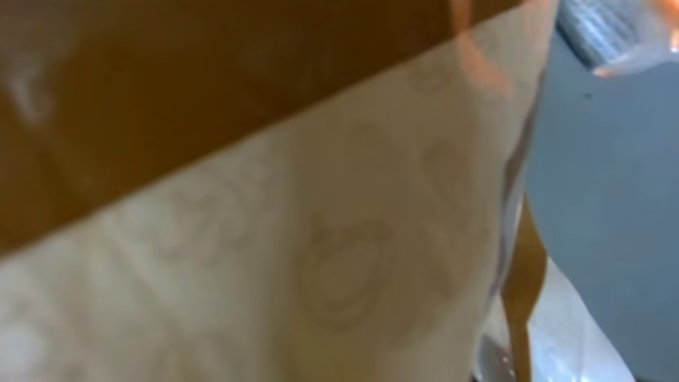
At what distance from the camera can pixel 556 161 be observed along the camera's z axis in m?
0.11

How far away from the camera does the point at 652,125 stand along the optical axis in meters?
0.11

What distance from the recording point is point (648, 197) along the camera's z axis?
0.11 meters

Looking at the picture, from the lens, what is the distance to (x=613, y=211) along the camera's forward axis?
11.6cm

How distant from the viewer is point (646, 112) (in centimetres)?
10.7

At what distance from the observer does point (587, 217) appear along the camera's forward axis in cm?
11.6

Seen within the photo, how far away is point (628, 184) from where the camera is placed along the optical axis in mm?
113

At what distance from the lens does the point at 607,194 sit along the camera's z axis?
4.47 inches

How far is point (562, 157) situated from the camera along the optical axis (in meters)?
0.11

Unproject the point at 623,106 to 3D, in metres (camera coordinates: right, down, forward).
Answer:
(0.063, -0.019, 0.106)

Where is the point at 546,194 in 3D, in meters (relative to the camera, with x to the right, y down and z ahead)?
(0.049, 0.001, 0.112)
